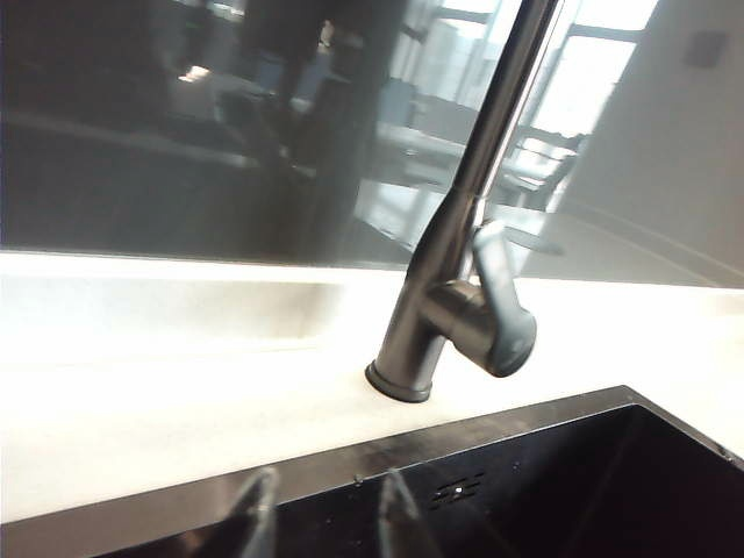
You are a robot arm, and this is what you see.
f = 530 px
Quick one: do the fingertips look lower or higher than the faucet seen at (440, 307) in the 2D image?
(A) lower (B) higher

(A)

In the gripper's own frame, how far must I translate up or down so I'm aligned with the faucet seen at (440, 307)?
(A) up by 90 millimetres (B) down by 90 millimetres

(B)

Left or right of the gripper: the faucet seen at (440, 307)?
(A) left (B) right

(B)

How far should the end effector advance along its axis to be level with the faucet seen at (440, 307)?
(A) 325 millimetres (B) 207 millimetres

(B)

